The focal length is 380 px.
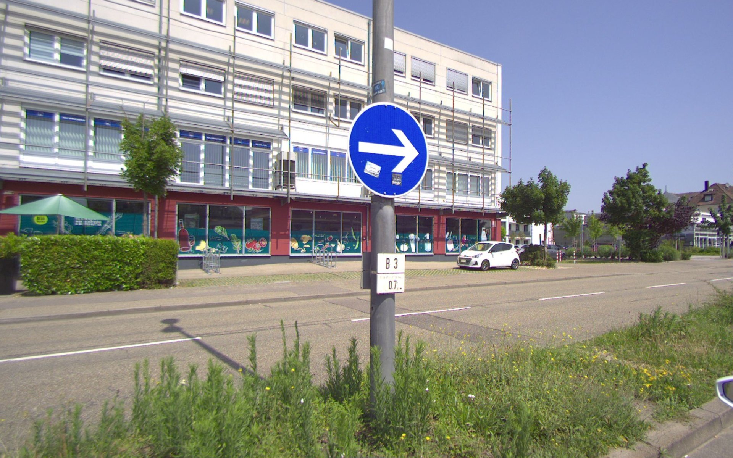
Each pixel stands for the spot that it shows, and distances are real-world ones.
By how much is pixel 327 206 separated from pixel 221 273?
778cm

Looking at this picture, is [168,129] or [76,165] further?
[76,165]

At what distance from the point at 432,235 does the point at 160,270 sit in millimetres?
17141

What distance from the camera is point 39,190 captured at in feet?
48.5

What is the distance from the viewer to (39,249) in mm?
9882

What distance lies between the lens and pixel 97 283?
35.0ft

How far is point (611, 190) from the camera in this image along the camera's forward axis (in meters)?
29.4

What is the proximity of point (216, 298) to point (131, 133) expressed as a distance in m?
6.49

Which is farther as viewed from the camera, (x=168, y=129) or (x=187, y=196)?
(x=187, y=196)

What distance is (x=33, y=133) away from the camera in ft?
49.4

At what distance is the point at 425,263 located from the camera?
20548 mm

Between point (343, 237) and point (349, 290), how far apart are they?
10340 mm

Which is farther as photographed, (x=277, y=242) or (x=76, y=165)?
(x=277, y=242)

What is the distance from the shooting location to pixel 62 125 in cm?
1547

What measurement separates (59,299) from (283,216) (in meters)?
11.2

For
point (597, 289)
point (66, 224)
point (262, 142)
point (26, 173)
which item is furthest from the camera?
point (262, 142)

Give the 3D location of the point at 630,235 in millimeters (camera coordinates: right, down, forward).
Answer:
(19940, 275, 28735)

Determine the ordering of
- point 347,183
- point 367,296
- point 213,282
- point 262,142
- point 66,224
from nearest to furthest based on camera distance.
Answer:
point 367,296
point 213,282
point 66,224
point 262,142
point 347,183

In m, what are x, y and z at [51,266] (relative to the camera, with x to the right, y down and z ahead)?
(-8.46, 0.89, 10.01)

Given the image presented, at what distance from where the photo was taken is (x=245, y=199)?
61.6ft

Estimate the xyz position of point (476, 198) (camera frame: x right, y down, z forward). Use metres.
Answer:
(7.73, -2.30, 27.14)

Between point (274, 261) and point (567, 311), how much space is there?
47.5 feet

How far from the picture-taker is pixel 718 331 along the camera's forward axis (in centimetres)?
445
